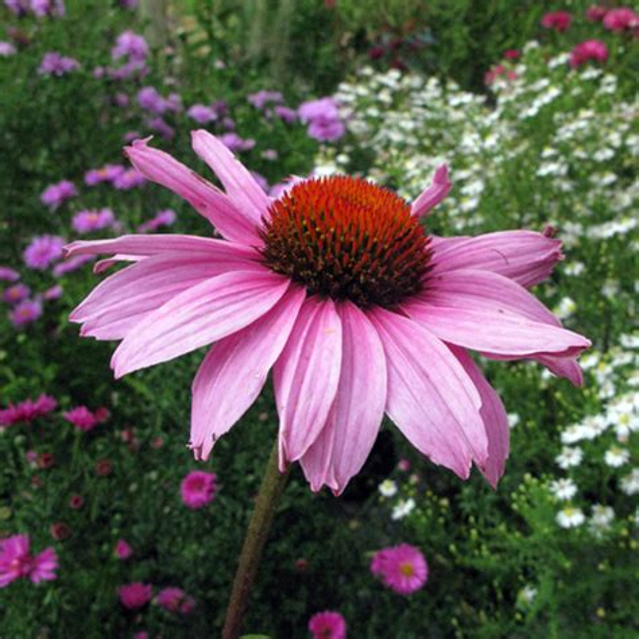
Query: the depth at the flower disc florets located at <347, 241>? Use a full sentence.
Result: Relative to the camera, the flower disc florets located at <347, 241> sits at a depth of 22.0 cm.
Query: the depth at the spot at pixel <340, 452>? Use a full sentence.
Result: Relative to the camera, the spot at pixel <340, 452> sits at a depth of 19.1 cm.
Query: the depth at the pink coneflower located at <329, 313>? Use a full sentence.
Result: Relative to the camera, the pink coneflower located at <329, 313> sits at a depth of 21.0 cm.
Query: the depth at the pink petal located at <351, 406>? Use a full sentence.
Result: Relative to the camera, the pink petal located at <351, 406> sits at a depth of 19.5 cm.
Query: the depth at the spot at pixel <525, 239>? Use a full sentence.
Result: Relative to the camera, the spot at pixel <525, 239> sits at a depth of 23.4 cm.
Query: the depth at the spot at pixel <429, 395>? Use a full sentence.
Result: Relative to the camera, the spot at pixel <429, 395> sits at a depth of 19.7 cm.
